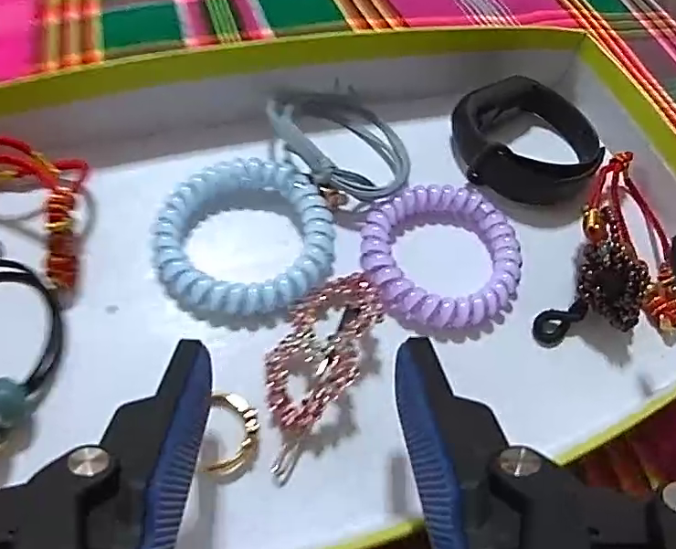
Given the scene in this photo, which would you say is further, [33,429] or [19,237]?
[19,237]

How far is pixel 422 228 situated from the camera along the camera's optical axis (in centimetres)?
18.6

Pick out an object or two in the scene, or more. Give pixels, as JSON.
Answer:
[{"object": "grey strap", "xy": [337, 139]}, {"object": "black band", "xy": [524, 139]}, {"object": "purple coil tie", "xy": [442, 258]}, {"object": "red knotted cord", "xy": [61, 245]}, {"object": "gold ring", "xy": [232, 436]}, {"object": "blue coil tie", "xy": [246, 239]}]

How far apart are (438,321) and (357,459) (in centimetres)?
4.7

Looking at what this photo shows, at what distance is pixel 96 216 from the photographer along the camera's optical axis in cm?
16.7

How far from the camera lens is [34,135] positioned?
165 millimetres

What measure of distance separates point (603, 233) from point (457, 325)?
0.192 feet

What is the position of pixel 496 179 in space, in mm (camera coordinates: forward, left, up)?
(193, -57, 33)

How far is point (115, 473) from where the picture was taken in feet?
0.253

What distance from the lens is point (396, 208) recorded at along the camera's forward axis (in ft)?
0.591

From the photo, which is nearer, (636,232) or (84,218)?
(84,218)

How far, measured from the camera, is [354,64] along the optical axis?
19.6cm

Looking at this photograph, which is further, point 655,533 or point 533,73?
point 533,73

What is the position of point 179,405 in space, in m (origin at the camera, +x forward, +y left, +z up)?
(0.098, 0.028, -0.024)

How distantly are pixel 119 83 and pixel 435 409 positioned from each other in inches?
5.60

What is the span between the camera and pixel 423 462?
3.89 inches

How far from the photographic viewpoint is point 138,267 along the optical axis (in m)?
0.161

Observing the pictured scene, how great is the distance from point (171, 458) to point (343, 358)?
0.075 m
